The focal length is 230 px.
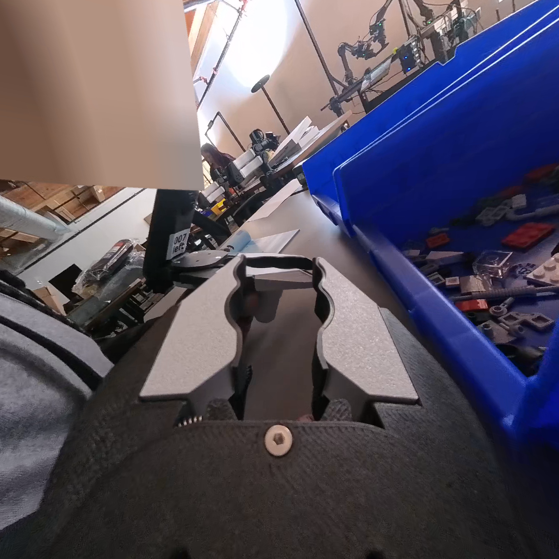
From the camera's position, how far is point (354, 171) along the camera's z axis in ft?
0.709

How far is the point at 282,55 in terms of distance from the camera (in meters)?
3.730

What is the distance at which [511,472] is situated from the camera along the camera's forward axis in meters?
0.099

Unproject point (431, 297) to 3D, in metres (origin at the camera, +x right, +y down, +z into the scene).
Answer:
(0.079, 0.009, 0.121)

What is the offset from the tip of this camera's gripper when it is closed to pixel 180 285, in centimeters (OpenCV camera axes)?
(-9.6, 2.1, 7.7)

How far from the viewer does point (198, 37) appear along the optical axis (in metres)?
4.244

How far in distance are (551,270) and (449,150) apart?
12.3 cm

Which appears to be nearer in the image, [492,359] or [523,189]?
[492,359]

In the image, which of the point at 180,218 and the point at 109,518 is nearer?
the point at 109,518

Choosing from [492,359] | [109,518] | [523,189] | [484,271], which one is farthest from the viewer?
[523,189]

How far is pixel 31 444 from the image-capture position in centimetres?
17.2

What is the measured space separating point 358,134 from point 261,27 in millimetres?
4917

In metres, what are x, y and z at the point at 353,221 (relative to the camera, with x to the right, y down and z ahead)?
(0.075, -0.059, 0.237)

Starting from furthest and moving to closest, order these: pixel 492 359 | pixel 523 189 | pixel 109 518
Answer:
pixel 523 189 → pixel 492 359 → pixel 109 518

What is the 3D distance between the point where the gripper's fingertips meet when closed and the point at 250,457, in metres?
0.117

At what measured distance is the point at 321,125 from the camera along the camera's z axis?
4169 millimetres

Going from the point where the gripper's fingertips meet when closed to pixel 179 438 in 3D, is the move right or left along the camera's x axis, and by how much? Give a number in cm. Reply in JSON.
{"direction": "left", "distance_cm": 2.0}

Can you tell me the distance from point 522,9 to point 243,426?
0.478 m

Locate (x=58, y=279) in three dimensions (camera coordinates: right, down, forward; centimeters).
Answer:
(-324.9, 0.6, 344.5)

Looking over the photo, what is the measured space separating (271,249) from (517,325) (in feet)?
1.318

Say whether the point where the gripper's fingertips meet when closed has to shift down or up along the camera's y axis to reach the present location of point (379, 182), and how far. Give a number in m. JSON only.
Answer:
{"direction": "up", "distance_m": 0.075}

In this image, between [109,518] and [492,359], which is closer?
[109,518]

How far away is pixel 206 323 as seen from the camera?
8.4 cm

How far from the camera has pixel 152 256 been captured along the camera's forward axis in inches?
9.54

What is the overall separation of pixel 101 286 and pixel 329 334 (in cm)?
207.2

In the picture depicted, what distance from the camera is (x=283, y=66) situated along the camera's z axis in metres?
3.843

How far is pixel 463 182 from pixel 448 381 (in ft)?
0.720
